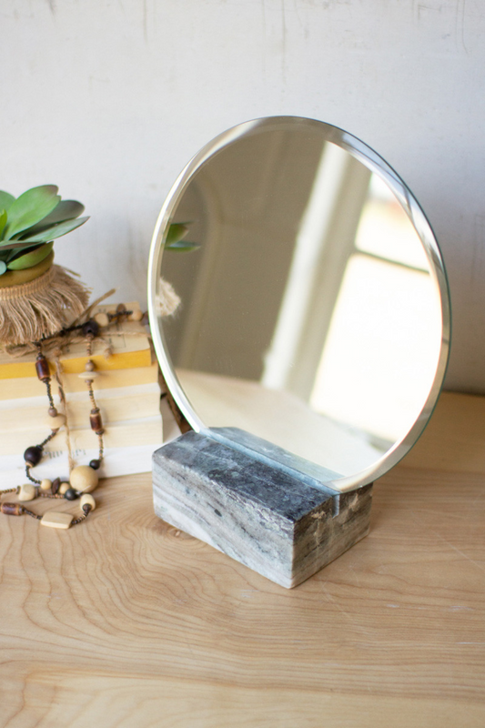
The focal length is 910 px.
What is the depth value of the marble block seen at (255,509)?
(1) 106.1 cm
(2) 58.3 cm
=> (2) 58.3 cm
How far does the camera sit from the mirror glass seen at (302,297)?
(1) 27.4 cm
(2) 58.7 cm
=> (2) 58.7 cm
How far would I have to move to get from the marble block seen at (255,509) to the mirror glass seen at (302,297) in a straight line?
(1) 70.5 cm
(2) 14.0 cm
(3) 23.9 cm
(4) 41.1 cm
=> (2) 14.0 cm
In three-dimensional space, how far apart are the green succulent leaf seen at (55,231) and point (286,250)?
(1) 7.7 cm
(2) 35.7 cm
(3) 16.6 cm
=> (3) 16.6 cm
For point (222,151) and point (85,35), whose distance to the camera is larger?
(1) point (222,151)
(2) point (85,35)
=> (2) point (85,35)
Tell me if the green succulent leaf seen at (55,231) is nearer to the camera than 30 cm.
(1) Yes
(2) No
=> (2) No
Need depth of point (461,540) from the camera.
(1) 109.0 cm
(2) 62.4 cm
=> (2) 62.4 cm
